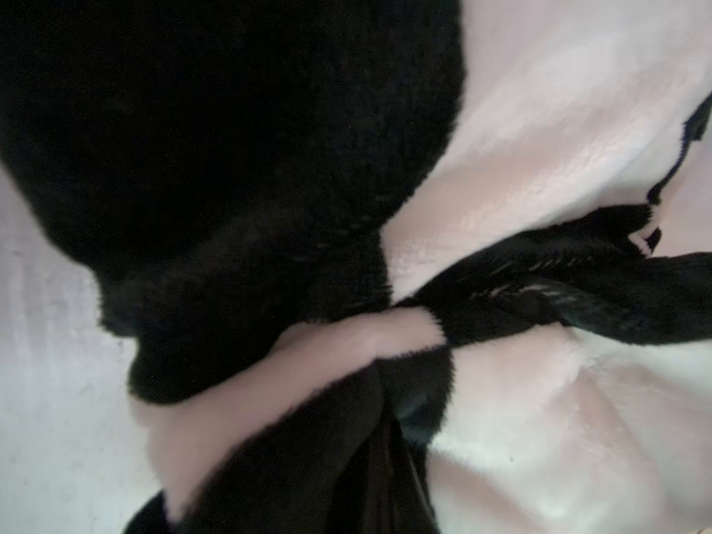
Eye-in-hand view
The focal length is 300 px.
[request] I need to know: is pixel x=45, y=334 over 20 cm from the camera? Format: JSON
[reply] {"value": false}
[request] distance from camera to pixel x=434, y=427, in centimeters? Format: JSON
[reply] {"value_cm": 8.3}
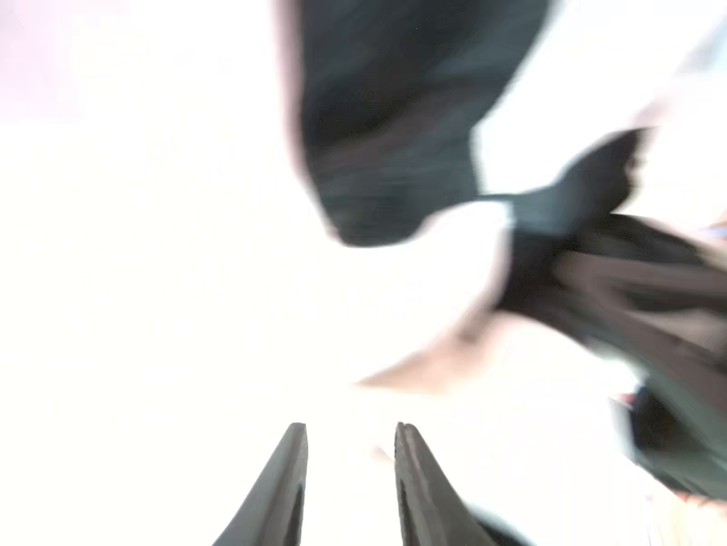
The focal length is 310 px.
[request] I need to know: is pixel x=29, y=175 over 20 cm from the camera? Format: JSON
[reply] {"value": false}
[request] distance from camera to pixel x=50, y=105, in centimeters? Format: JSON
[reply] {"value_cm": 6.6}
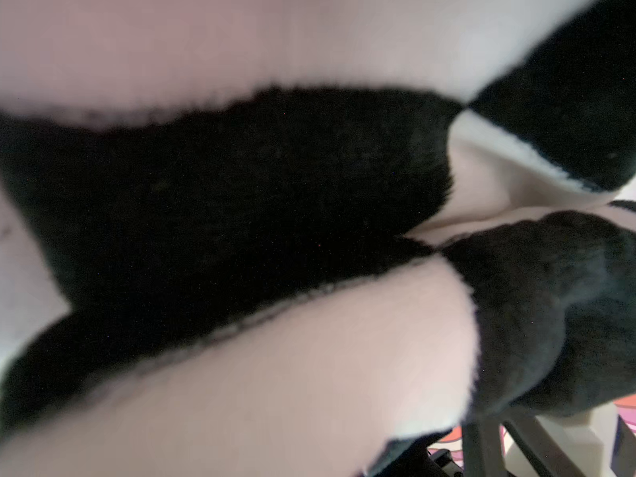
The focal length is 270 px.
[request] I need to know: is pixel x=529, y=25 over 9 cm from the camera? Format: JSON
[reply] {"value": false}
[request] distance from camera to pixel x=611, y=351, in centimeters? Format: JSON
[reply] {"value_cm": 7.4}
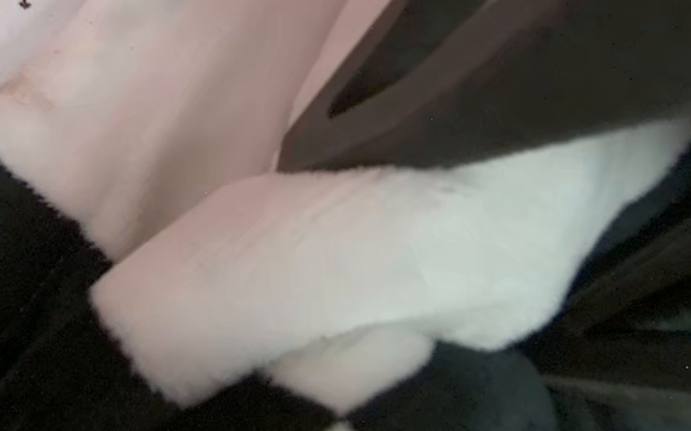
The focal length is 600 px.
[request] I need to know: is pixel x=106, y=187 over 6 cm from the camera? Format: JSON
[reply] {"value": true}
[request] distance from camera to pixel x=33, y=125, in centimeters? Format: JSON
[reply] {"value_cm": 13.3}
